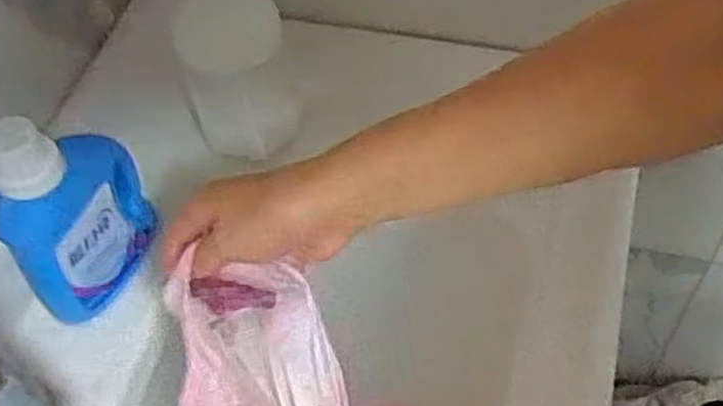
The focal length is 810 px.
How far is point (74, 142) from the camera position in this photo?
59.0 cm

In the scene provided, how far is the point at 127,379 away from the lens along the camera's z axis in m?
0.633

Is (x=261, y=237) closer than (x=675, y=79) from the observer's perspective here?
No

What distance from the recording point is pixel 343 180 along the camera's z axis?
16.69 inches

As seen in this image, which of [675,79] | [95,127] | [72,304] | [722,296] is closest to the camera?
[675,79]

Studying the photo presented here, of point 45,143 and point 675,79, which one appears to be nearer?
point 675,79

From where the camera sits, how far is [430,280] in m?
0.755

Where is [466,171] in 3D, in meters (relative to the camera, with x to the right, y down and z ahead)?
(0.055, -0.017, 0.424)

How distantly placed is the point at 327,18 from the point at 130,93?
196 millimetres

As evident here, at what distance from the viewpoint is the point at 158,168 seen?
753 millimetres

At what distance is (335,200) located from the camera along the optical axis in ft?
1.401

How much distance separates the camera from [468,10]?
2.436 ft

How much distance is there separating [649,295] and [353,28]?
51.8 cm

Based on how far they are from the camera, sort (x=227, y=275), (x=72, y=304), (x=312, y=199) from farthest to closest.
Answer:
(x=72, y=304) → (x=227, y=275) → (x=312, y=199)

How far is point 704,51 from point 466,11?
0.387m

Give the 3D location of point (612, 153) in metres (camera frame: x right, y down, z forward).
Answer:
(0.129, -0.025, 0.415)

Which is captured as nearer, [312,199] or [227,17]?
[312,199]

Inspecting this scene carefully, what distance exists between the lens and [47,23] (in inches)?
26.16

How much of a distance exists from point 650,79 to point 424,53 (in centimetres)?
40.0

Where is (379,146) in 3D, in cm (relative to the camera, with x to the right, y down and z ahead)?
(0.9, -2.9, 42.3)

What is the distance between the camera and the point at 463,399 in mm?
648

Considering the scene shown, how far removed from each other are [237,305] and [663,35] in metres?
0.273

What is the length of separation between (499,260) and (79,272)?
1.188ft
